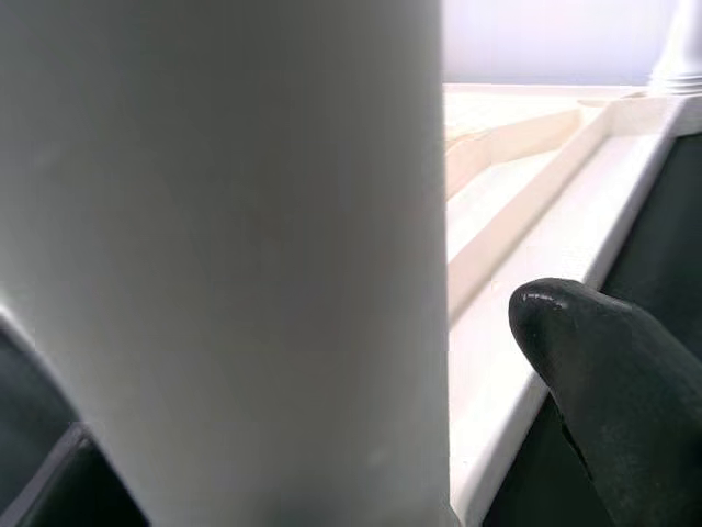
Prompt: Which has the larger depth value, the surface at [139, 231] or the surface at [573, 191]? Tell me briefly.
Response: The surface at [573, 191], by depth.

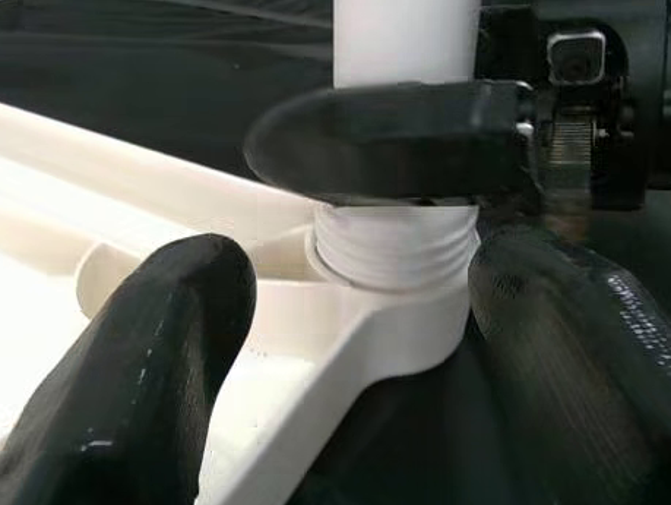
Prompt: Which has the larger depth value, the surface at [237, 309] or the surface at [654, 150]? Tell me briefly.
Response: The surface at [654, 150], by depth.

